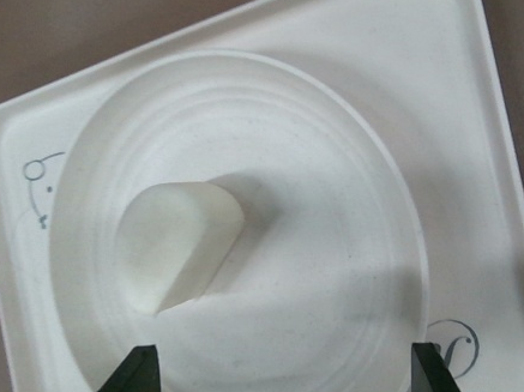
### Would tapping the bun from the right move it closer to the middle of the image?
no

### To look directly at the bun, should a person sharing the camera's viewpoint turn left or right?
left

